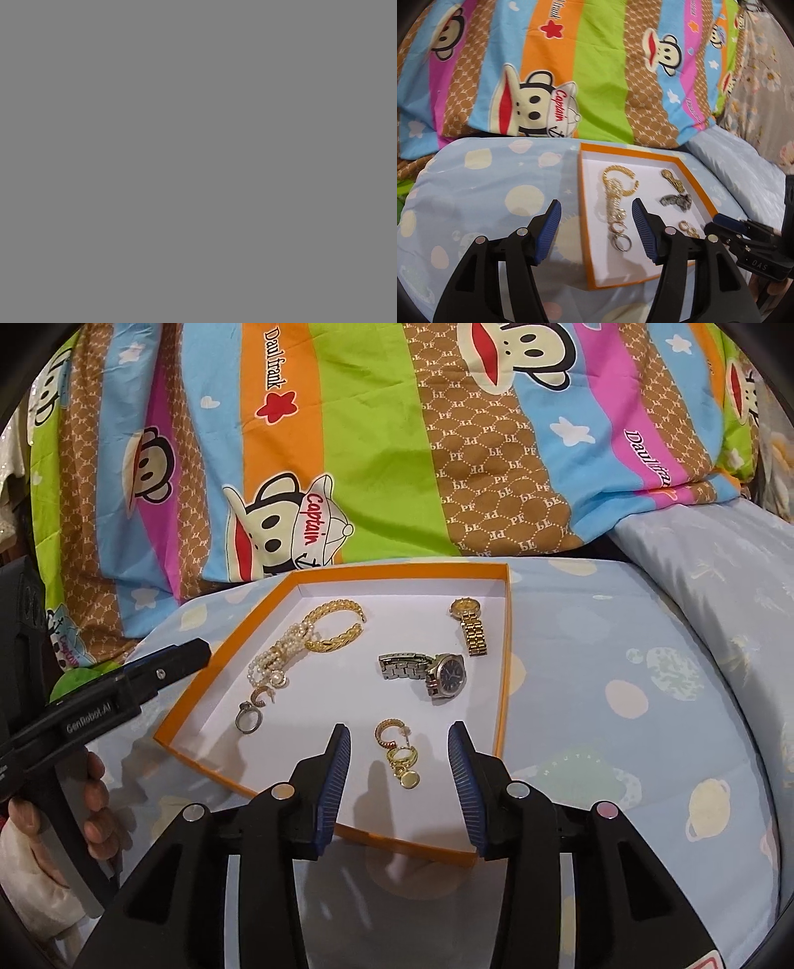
Operator: Tell which is farther away: the orange box at pixel [504, 670] or pixel [213, 604]. Reply in plain English.
Robot: Looking at the orange box at pixel [504, 670] and pixel [213, 604], the one further back is pixel [213, 604].
Operator: Find the depth of pixel [311, 468]. Reply in plain English.
Robot: The photo places pixel [311, 468] at a depth of 0.359 meters.
Operator: Measure how far pixel [473, 506] and the orange box at pixel [504, 670] are from each other. Reply in plain English.
Robot: Straight-line distance, pixel [473, 506] to the orange box at pixel [504, 670]: 0.252 meters.
